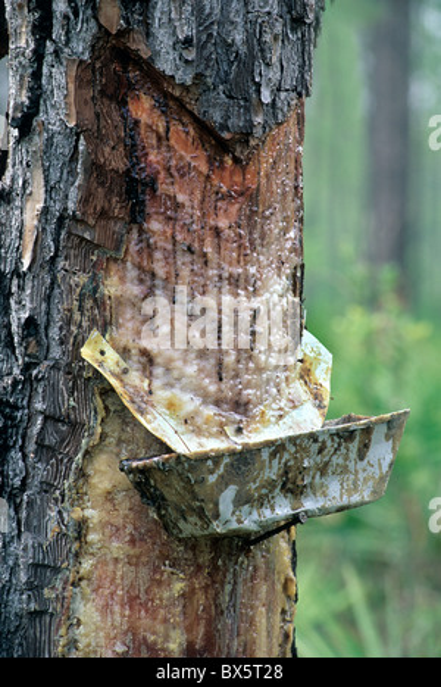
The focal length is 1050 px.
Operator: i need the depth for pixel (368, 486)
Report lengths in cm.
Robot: 110.8
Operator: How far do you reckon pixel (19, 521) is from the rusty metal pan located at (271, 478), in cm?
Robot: 27.4
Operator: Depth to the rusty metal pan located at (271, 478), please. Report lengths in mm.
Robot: 1044
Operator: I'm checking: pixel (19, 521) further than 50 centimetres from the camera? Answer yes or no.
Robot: yes
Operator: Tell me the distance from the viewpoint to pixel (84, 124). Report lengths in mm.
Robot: 1061
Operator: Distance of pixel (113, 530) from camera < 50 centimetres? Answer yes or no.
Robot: no
